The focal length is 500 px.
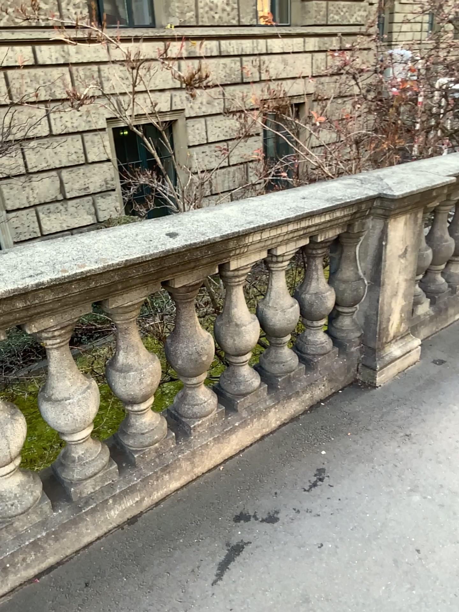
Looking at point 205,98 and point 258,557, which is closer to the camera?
point 258,557

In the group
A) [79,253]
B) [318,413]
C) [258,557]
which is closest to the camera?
[79,253]

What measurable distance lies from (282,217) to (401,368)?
1.33 metres

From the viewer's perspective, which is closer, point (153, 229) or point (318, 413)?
point (153, 229)

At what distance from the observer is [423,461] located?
2158 millimetres

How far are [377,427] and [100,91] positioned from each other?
1.97 metres

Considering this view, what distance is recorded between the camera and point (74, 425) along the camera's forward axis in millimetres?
1688

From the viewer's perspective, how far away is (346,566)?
5.62 feet

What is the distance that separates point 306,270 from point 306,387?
0.57 metres

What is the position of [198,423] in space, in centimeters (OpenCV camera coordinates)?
(-12, 51, 209)

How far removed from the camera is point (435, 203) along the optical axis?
8.54 feet

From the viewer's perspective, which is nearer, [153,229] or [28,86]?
[153,229]

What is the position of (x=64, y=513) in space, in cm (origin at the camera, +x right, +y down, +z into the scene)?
(-56, 74, 174)

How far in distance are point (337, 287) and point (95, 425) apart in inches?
54.7

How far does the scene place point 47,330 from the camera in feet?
5.22

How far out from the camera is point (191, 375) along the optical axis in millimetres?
2014

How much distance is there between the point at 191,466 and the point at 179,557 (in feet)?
1.25

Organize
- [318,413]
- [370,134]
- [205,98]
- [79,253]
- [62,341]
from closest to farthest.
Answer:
[79,253], [62,341], [318,413], [205,98], [370,134]

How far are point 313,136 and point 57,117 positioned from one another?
149 centimetres

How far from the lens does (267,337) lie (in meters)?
2.33

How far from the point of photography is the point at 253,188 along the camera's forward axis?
2.85 m

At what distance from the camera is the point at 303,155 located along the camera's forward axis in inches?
114

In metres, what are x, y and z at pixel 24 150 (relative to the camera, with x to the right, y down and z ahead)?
(-0.84, -0.61, 2.07)
